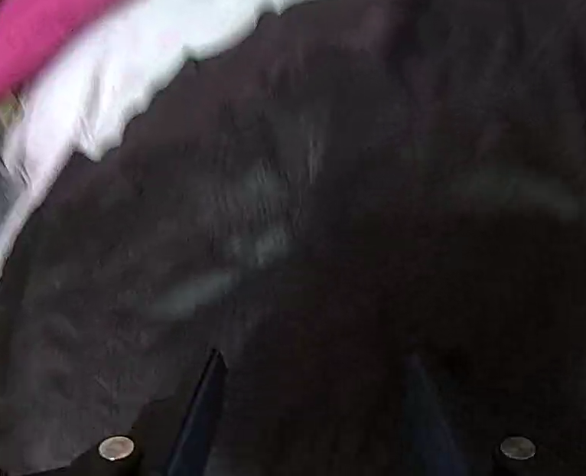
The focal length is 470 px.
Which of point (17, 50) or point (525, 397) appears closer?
point (525, 397)

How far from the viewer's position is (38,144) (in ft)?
2.22

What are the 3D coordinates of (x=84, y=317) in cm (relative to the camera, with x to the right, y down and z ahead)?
(-10.8, 4.1, 22.5)

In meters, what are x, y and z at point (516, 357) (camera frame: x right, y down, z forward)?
(0.058, 0.031, 0.110)

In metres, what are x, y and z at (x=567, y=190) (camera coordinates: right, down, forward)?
(0.076, -0.013, 0.116)

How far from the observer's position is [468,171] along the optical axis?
0.14m

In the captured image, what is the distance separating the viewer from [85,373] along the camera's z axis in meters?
0.20

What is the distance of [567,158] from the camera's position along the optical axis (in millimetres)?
119

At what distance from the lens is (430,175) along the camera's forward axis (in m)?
0.14

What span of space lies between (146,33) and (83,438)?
0.50 metres

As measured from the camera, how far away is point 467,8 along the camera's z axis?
0.557ft

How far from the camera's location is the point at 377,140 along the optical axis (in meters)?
0.16

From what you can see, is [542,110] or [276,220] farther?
[276,220]

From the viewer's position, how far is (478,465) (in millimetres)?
71

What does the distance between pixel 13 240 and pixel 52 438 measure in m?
0.26

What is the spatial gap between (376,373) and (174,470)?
6.8 cm

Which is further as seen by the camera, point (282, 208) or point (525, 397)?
point (282, 208)

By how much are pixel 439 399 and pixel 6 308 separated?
1.172 ft

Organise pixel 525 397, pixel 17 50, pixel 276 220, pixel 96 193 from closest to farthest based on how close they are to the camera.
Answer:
pixel 525 397 → pixel 276 220 → pixel 96 193 → pixel 17 50

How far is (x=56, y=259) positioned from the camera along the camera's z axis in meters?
0.29

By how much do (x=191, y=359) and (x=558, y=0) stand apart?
7.44 inches

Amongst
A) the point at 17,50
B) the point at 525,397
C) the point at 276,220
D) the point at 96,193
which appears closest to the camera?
the point at 525,397

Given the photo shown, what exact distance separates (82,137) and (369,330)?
2.011 ft
